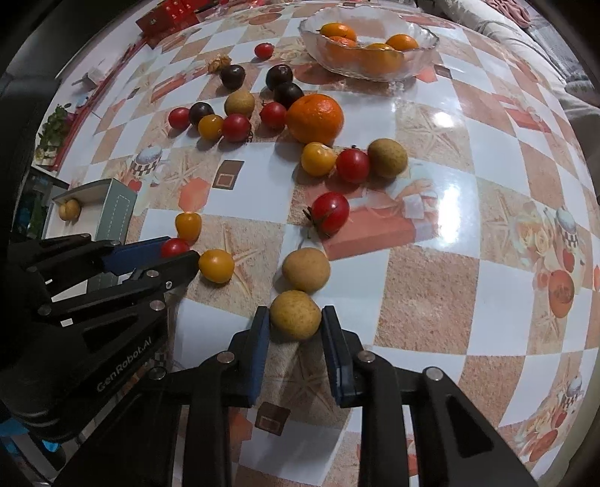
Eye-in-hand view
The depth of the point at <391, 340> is 12.1 cm.
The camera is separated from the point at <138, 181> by 18.7 cm.
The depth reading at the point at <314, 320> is 11.3 cm.
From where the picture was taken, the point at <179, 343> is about 14.6 cm away.
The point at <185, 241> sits 14.8 cm from the camera.
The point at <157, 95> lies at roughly 21.8 cm from the camera.
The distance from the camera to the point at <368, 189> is 14.1 cm.
